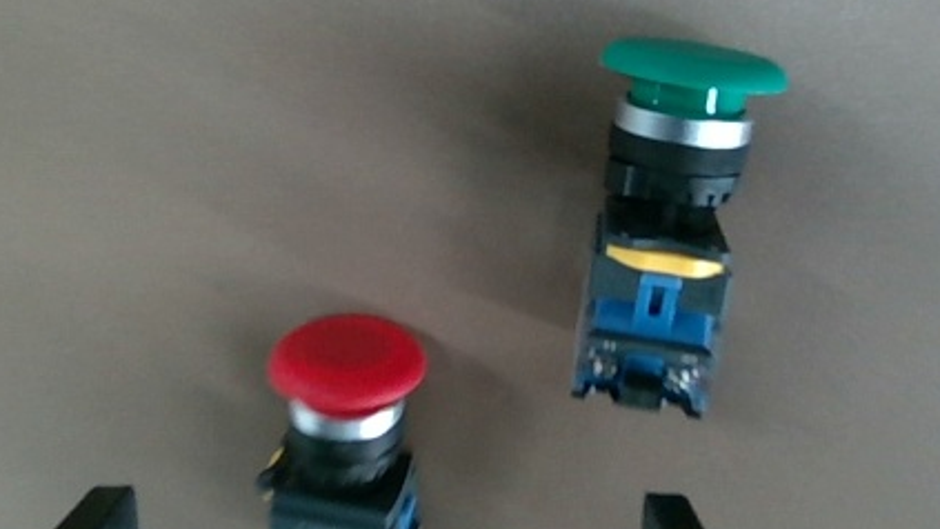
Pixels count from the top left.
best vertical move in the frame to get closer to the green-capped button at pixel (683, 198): up
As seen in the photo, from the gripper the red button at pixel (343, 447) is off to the left.
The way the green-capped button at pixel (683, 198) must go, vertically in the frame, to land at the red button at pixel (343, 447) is down.
